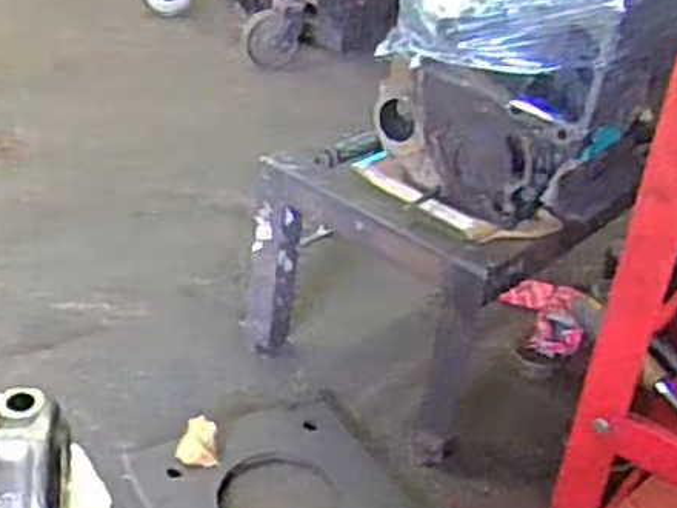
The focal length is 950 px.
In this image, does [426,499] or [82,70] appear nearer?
[426,499]

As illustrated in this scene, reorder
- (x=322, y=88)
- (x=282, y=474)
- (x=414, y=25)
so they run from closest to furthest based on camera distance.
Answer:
(x=414, y=25) < (x=282, y=474) < (x=322, y=88)

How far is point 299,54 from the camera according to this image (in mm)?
2230

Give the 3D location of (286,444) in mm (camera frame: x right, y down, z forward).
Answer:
(-70, 255, 1281)

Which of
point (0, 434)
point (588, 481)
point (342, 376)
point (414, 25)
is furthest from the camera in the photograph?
point (342, 376)

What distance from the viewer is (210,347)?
1443 mm

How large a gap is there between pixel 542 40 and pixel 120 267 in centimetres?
77.6

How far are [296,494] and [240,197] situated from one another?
746 mm

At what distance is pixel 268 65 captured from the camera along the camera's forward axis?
2.279 m

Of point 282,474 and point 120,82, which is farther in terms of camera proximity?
point 120,82

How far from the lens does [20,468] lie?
25.7 cm

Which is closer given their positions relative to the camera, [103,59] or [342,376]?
[342,376]

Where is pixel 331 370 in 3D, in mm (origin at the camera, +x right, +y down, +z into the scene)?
(-10, 166, 1362)

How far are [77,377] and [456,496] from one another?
582 millimetres

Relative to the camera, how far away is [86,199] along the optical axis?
1.704 metres

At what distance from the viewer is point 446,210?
1194 mm

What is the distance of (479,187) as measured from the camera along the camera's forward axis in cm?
116.7

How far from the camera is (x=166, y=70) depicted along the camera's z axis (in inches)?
90.87

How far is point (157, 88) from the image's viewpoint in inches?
85.45

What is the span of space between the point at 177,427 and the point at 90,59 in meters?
1.371

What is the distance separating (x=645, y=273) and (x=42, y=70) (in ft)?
6.306

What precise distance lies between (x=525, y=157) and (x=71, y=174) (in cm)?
97.4

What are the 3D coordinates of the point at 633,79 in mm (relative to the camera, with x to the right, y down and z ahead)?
(360, -214, 1171)
